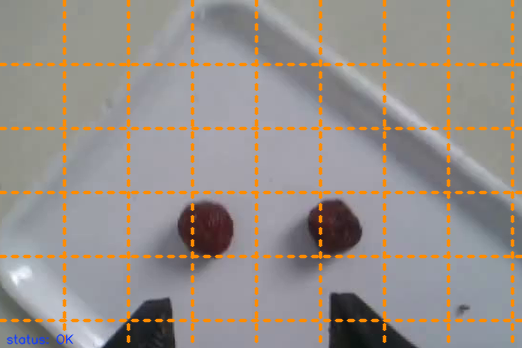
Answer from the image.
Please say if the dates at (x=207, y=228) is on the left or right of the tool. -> Left.
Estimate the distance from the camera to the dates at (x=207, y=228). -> About 0.210 m.
